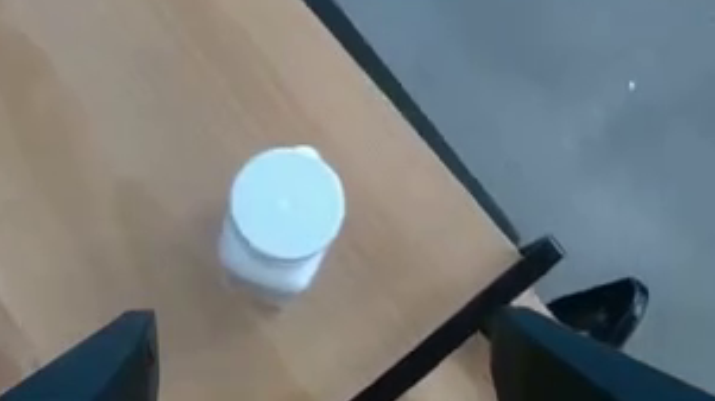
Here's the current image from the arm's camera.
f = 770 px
I'd like the distance from the camera to the surface at [13, 288]. [cm] Close to 31.0 cm.
Please compare the surface at [184, 342] and the surface at [466, 34] and say which is nearer to the camera. It's the surface at [184, 342].
Estimate how far from the lens the surface at [675, 91] is. [cm] I'd estimate 158.1 cm.
Nearer to camera: the surface at [388, 29], or the surface at [578, 302]? That's the surface at [578, 302].
Please report the distance between the lens and the surface at [146, 326]. [cm] About 9.4 cm.
I'm wondering how far the surface at [578, 302] is from the surface at [146, 326]. [cm] Somewhere around 46.3 cm.
